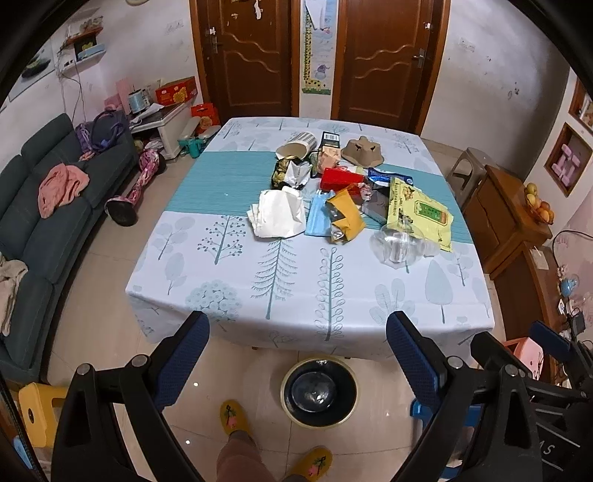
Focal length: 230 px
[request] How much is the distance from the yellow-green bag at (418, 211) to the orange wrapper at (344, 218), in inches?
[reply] 6.4 in
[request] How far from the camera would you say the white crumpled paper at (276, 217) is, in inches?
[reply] 15.5 in
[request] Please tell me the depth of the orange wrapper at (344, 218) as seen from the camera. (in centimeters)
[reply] 38.5 cm
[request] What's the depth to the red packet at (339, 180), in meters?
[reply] 0.431 m
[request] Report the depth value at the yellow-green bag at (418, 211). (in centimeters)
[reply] 40.3 cm
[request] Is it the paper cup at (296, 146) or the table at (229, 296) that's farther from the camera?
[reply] The paper cup
